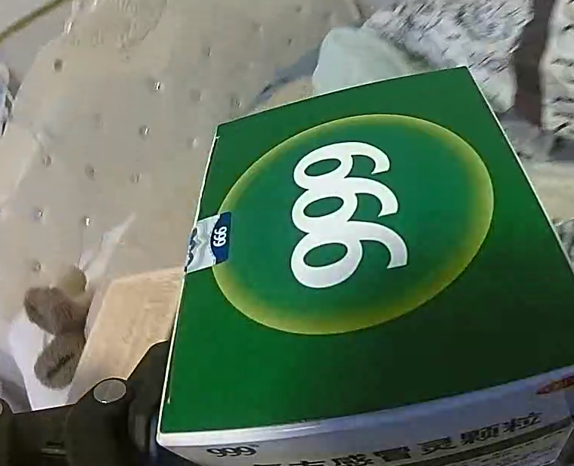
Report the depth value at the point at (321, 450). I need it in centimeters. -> 7.8 cm, roughly.
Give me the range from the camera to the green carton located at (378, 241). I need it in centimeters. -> Roughly 9.1 cm.
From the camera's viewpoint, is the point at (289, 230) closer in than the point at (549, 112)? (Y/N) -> Y
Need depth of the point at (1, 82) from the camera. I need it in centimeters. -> The camera is 99.9 cm from the point at (1, 82).
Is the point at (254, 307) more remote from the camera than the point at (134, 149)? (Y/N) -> N
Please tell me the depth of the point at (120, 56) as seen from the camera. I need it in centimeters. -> It's 114.1 cm away.
